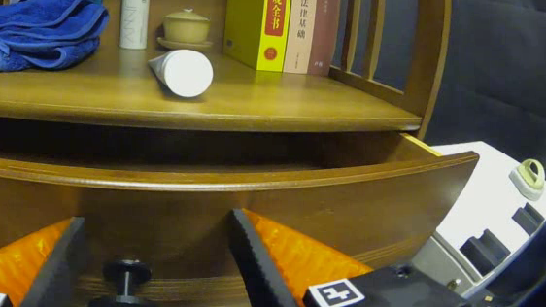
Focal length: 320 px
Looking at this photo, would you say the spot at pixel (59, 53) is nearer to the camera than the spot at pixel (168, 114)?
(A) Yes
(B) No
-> (B)
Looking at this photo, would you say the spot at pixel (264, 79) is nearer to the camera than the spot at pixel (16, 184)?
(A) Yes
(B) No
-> (B)
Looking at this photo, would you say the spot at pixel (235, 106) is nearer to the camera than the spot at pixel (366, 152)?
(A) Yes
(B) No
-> (A)
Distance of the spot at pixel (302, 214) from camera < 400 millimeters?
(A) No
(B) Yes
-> (B)
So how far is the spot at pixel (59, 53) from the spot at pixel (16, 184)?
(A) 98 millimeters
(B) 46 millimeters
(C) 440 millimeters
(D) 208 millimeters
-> (D)
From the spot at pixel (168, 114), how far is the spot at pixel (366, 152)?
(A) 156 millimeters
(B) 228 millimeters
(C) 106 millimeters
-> (B)
